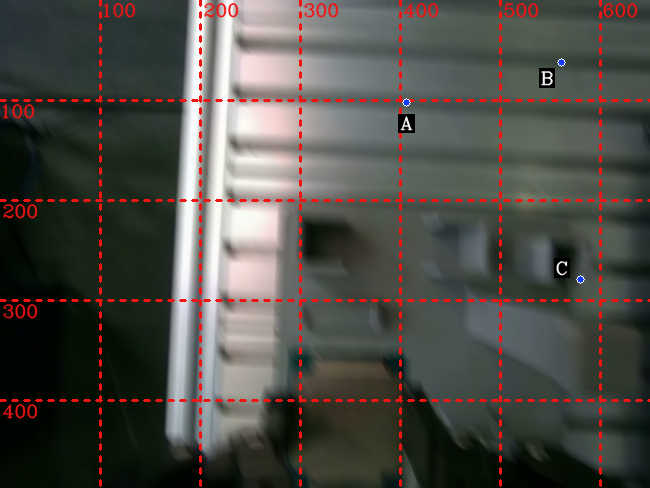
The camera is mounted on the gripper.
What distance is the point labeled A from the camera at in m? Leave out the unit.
0.311

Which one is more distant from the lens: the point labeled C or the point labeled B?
point labeled B

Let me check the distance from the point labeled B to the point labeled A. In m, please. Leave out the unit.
0.126

